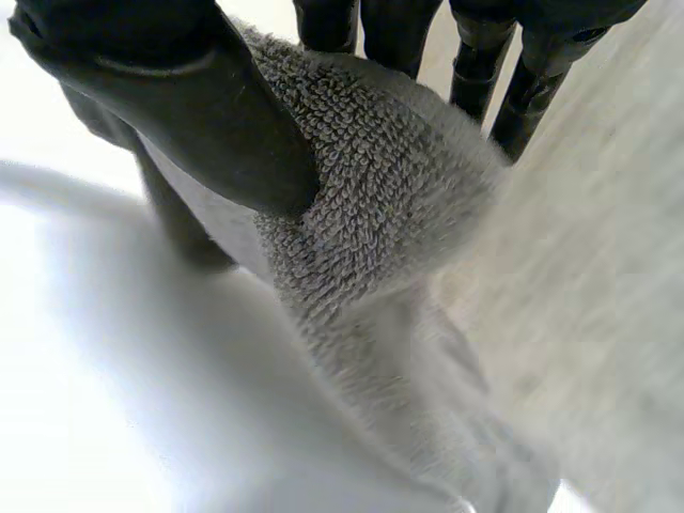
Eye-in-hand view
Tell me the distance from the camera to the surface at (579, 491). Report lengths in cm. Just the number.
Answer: 56.2
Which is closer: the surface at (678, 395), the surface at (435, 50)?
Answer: surface at (678, 395)
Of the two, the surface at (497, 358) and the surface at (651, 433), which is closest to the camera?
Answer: surface at (651, 433)
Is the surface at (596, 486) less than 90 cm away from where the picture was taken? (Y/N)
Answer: Y
